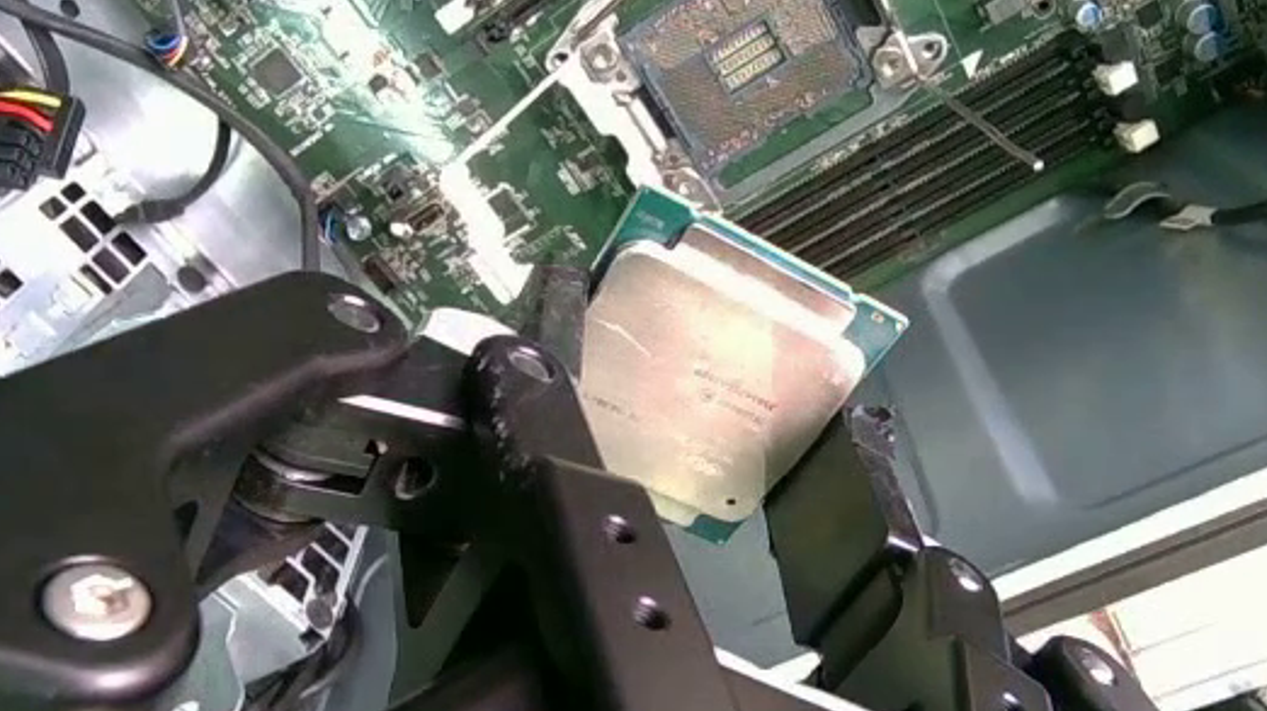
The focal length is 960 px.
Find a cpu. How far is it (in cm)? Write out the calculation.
Position in the image: (714, 396)
Edges: (585, 309), (819, 433)
Apparent span = sqrt((819 - 585)^2 + (433 - 309)^2) = 265 px
Actual span: about 4.2 cm
Distance = focal length * actual span / apparent span = 960 * 4.2 / 265 = 15.2 cm
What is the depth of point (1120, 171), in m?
0.299
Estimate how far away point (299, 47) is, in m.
0.284
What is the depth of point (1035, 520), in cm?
22.1
